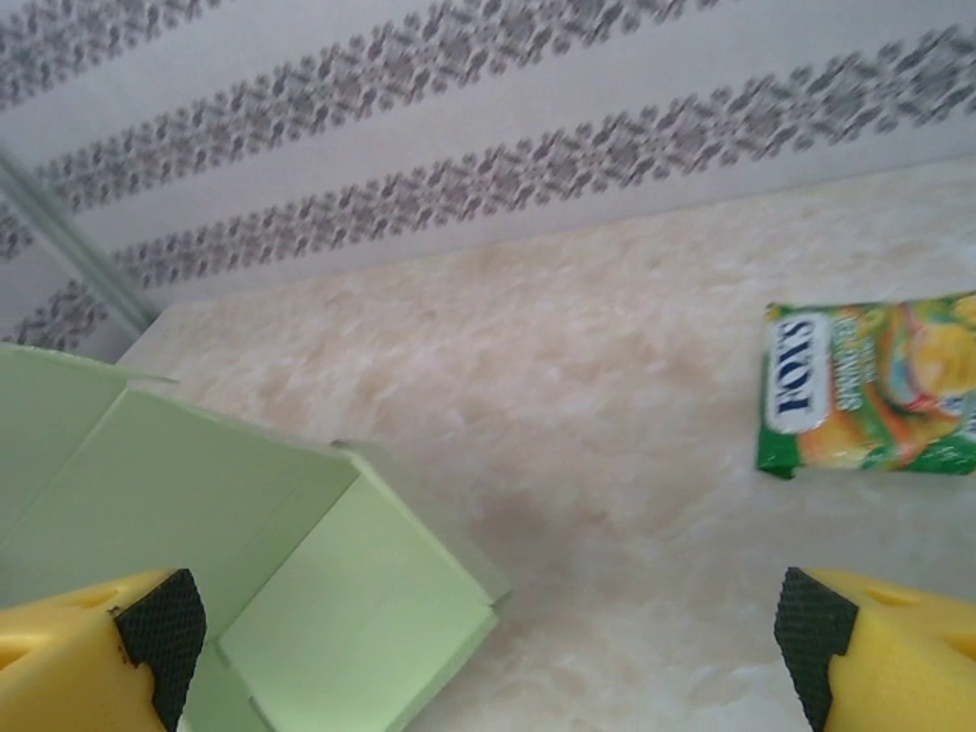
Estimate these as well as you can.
If I want the fingers aimed exactly at the pale green box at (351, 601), how do I shift them without going forward?
A. right 69 mm and down 163 mm
B. left 69 mm and up 163 mm
C. left 69 mm and down 163 mm
D. right 69 mm and up 163 mm
Answer: C.
Looking at the gripper, is the candy packet off to its left or its right?
A. left
B. right
Answer: B.
distance camera the pale green box
A. 195 mm
B. 301 mm
Answer: B.
